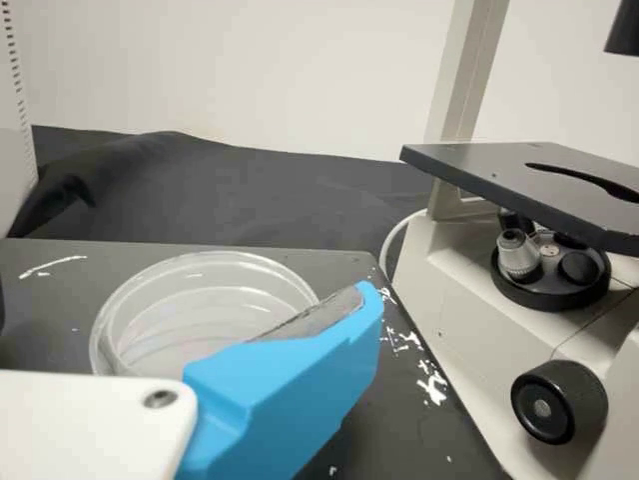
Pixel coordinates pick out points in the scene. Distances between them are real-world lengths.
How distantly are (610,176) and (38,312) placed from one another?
1.182 feet

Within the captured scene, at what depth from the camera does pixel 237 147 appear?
3.092 feet

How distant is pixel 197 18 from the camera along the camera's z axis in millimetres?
881

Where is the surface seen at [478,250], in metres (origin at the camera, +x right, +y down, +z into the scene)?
(0.131, 0.009, 0.363)

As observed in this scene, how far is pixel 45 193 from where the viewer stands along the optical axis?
21.15 inches

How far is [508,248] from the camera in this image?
0.915 feet

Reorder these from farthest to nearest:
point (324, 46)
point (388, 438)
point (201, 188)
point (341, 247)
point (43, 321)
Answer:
point (324, 46) → point (201, 188) → point (341, 247) → point (43, 321) → point (388, 438)

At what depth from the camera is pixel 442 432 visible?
16.3 centimetres

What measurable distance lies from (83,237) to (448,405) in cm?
47.1

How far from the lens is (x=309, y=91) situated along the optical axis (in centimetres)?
94.3

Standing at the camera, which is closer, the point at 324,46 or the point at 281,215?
the point at 281,215

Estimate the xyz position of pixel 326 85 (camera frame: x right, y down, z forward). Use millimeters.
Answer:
(13, -332, 938)

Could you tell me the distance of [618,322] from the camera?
27.7 centimetres

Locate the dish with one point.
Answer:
(200, 310)

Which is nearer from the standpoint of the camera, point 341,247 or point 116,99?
point 341,247

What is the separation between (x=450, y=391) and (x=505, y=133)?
2.811ft

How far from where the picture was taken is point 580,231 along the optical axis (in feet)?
0.72

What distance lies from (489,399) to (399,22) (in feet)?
2.62
